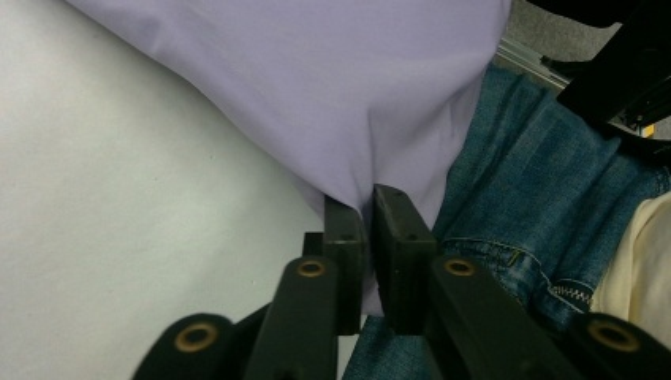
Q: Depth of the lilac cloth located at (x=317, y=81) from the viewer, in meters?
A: 0.131 meters
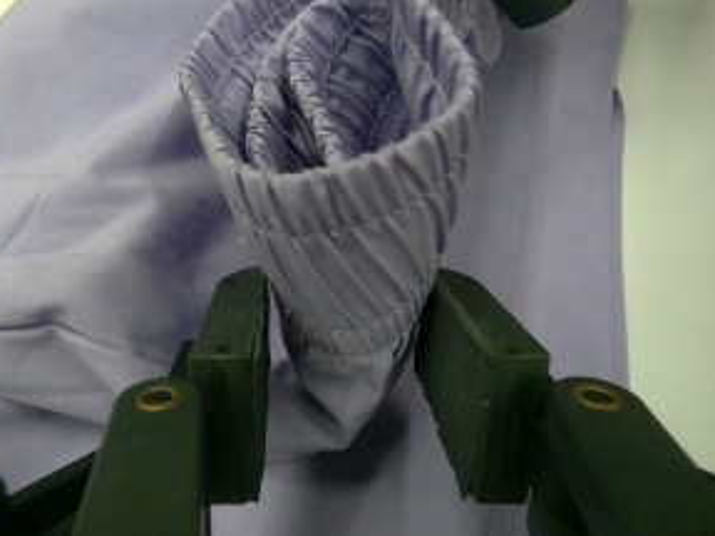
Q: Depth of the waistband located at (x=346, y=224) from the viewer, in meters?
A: 0.063 meters
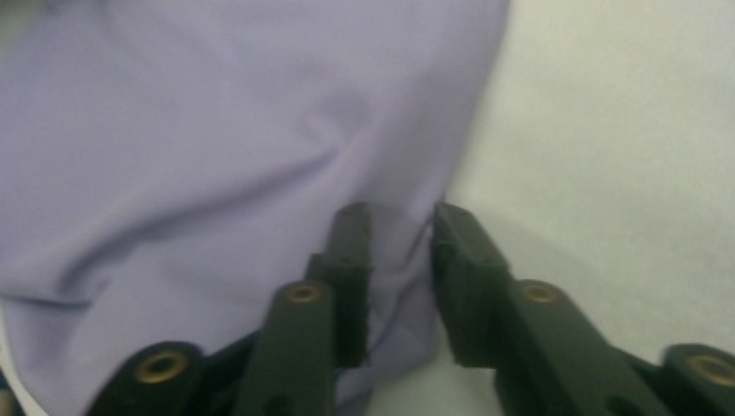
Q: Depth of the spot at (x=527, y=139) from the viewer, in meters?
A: 0.129 meters
